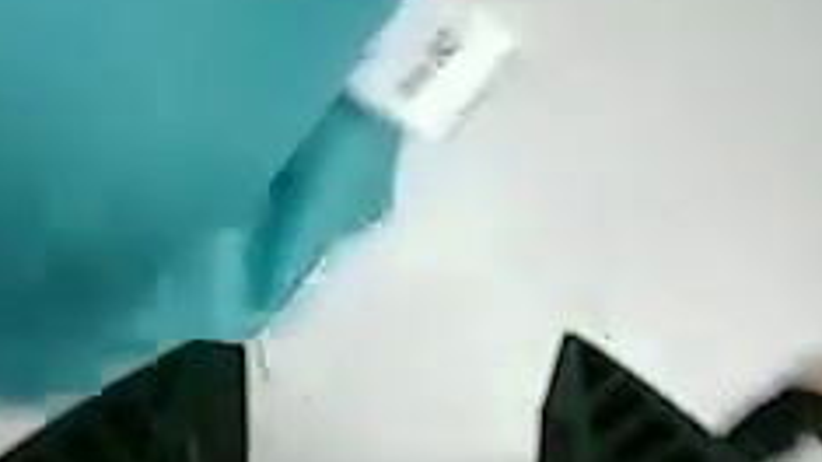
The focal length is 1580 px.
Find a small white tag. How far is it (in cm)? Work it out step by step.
Position in the image: (421, 75)
Endpoints: (393, 122), (466, 11)
Apparent size = sqrt((466 - 393)^2 + (122 - 11)^2) = 133 px
Actual size: about 1.6 cm
Depth = focal length * actual size / apparent size = 1580 * 1.6 / 133 = 19.0 cm
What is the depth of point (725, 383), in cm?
21.4
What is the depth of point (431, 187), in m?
0.190
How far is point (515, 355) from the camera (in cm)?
20.6
